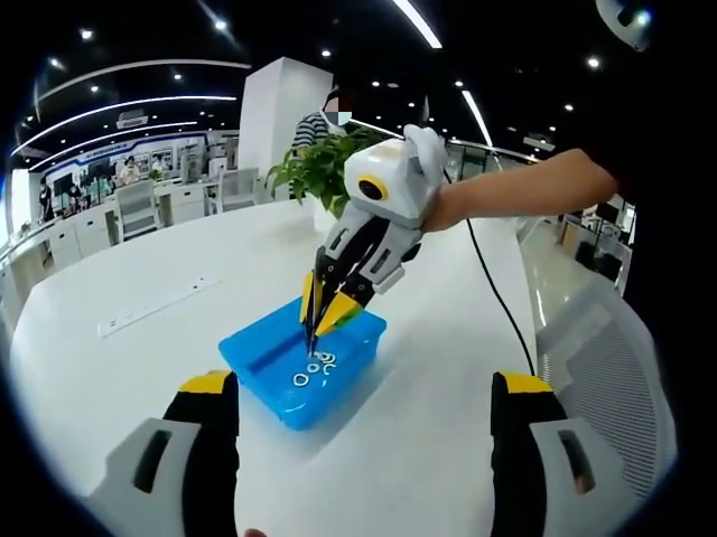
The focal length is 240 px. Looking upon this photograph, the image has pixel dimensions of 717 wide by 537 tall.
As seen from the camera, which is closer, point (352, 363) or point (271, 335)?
point (352, 363)

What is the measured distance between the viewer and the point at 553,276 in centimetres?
280.0

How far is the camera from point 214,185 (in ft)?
7.193

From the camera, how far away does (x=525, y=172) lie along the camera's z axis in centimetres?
21.3

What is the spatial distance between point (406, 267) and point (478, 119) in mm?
5147

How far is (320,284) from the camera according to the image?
22.1cm

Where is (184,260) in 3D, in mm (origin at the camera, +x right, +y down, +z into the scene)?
(-458, -24, 480)

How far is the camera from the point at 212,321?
313mm

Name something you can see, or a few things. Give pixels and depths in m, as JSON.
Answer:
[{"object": "container", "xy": [263, 358], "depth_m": 0.264}, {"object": "washers", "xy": [312, 370], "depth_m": 0.260}]

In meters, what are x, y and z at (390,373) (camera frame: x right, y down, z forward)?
(0.034, 0.130, 0.275)

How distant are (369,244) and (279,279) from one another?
10.91 inches

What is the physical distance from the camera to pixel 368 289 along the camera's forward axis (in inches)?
8.12

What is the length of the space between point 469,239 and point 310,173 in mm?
641

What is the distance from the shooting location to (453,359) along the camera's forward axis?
0.984 feet

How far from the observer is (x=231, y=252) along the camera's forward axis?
1.814ft

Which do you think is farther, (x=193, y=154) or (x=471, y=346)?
(x=193, y=154)

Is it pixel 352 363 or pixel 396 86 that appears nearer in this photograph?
pixel 352 363

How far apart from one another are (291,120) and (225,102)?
2.644 metres
